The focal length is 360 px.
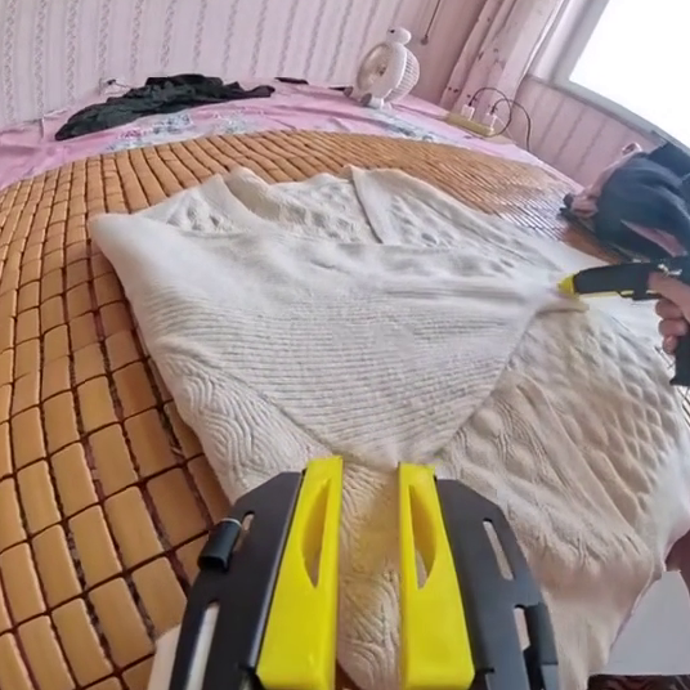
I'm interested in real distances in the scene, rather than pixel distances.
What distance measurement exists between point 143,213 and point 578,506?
471mm

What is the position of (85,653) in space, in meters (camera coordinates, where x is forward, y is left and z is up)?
(0.102, 0.130, -0.129)

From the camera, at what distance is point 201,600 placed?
0.062m

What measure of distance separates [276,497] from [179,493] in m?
0.105

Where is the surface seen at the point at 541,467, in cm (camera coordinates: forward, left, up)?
(19.7, -12.4, -7.1)

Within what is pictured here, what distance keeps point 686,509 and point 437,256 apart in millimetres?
349

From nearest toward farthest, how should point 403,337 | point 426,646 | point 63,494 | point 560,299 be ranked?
point 426,646 < point 63,494 < point 403,337 < point 560,299

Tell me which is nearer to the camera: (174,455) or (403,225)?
(174,455)

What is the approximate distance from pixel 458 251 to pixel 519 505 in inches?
11.60

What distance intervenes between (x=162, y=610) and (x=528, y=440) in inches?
9.16

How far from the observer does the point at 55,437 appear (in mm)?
178

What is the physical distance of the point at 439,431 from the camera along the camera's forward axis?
200 mm

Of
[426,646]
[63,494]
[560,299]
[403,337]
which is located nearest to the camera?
[426,646]

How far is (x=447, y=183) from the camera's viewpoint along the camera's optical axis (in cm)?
66.1

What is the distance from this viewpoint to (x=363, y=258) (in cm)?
34.3

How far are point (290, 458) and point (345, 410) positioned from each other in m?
0.045

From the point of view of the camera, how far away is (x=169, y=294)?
9.20 inches

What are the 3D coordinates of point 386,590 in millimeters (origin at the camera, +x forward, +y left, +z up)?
(131, -17, -104)

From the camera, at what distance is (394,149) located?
766 millimetres

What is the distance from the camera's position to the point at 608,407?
0.257 m

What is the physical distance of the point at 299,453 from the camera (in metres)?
0.173

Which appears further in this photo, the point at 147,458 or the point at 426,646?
the point at 147,458
